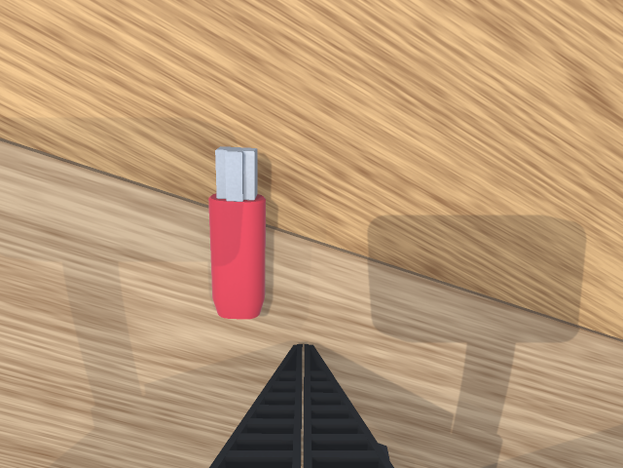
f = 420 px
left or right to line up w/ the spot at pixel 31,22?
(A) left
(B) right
A
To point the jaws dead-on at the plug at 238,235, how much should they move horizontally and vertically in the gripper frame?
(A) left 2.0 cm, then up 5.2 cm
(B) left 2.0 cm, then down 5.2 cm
A
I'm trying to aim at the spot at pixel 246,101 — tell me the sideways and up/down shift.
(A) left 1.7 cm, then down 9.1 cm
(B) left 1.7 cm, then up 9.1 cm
B
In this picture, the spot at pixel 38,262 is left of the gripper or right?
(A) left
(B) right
A
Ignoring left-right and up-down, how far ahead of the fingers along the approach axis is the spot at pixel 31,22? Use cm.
1.0 cm
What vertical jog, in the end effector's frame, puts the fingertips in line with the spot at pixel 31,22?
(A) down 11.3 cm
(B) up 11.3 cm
B
